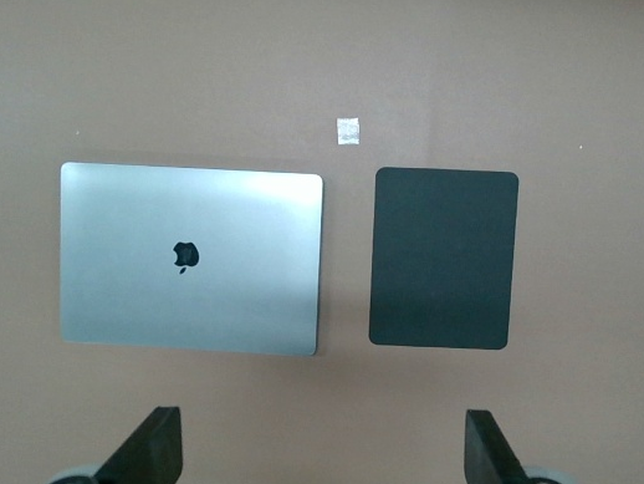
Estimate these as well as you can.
I'm wondering how far the point at (180, 51) is from the point at (612, 205). Use m.
About 0.523 m apart.
How far is the point at (612, 205) from me, looking through this camera in m?
It's about 0.528 m away.
Looking at this photo, what's the depth of the point at (628, 31) in m?
Close to 0.509 m.
Check whether the point at (596, 184) lies at a greater depth than the point at (40, 479). Answer yes or no.
No
The point at (180, 51) is how far from the camera in m?
0.555 m or so.
i need the depth for the point at (317, 316)
Use m.
That's 0.562 m.
How much distance lies between the point at (628, 31) and the point at (317, 316), point to point in m?
Estimated: 0.475 m.
